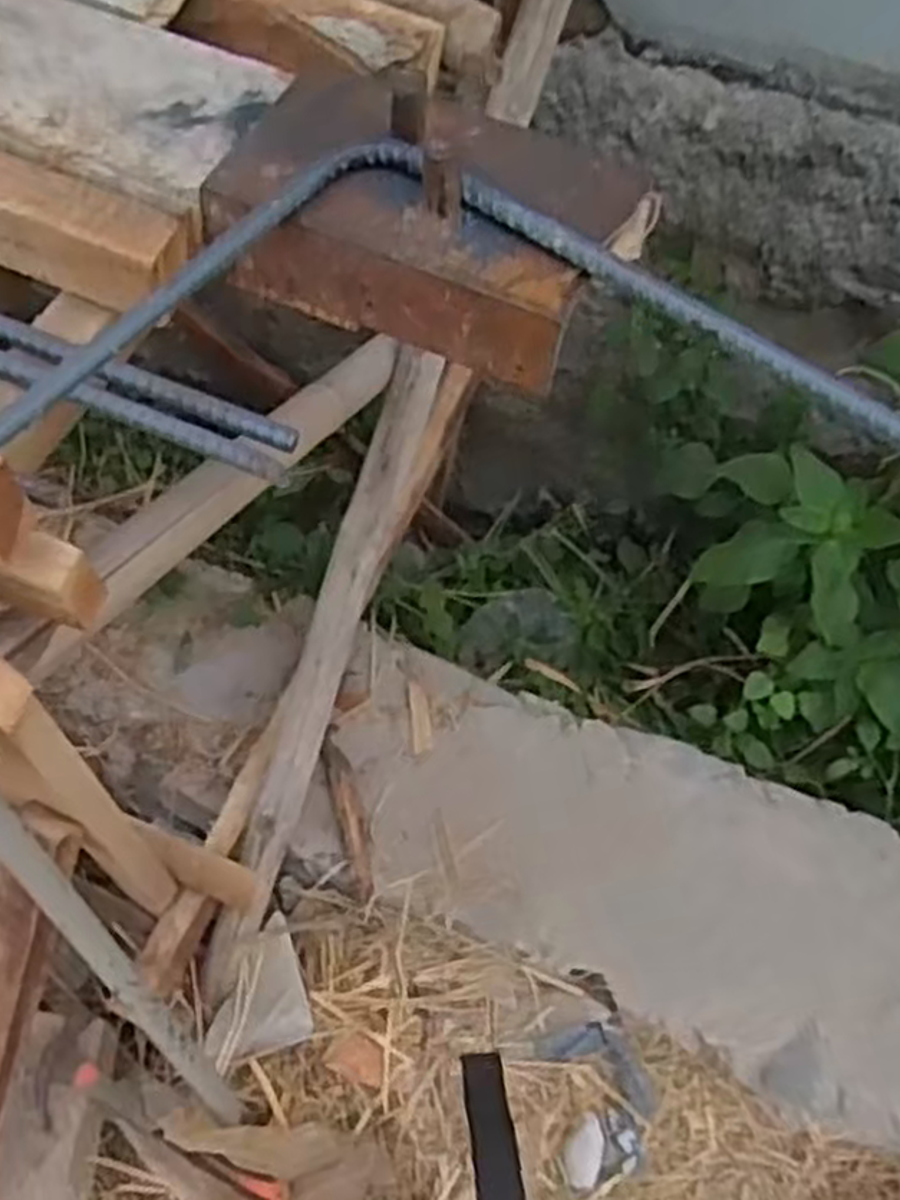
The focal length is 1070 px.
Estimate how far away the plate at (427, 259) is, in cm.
56.6
